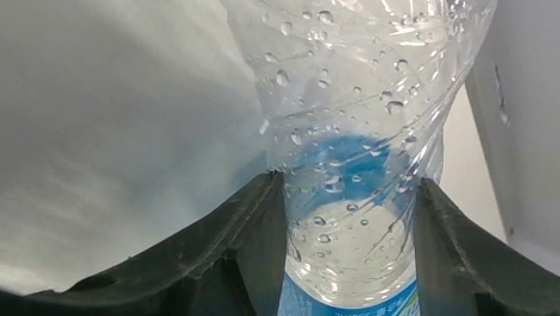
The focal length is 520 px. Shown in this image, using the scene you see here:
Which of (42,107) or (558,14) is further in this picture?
(558,14)

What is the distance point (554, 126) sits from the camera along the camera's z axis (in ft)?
1.33

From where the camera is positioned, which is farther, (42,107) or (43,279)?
(43,279)

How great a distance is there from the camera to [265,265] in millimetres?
117

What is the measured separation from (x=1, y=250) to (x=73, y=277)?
0.02m

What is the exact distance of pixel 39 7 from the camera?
0.11 meters

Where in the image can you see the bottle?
[366, 51]

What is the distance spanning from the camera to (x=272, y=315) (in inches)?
5.04

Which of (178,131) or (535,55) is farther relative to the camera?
(535,55)

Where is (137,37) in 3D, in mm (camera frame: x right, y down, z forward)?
(-35, -30, 134)

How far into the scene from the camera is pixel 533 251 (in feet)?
2.69

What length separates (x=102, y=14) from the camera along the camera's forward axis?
0.409 feet

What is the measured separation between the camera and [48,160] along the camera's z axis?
0.13 meters

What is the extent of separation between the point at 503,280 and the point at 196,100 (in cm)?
10.8

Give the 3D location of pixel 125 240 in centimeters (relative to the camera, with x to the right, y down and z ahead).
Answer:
(-4.4, 2.4, 16.0)

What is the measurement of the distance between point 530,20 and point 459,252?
26.0 centimetres

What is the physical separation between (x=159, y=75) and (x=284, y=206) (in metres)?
0.05

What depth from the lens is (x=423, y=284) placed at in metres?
0.11
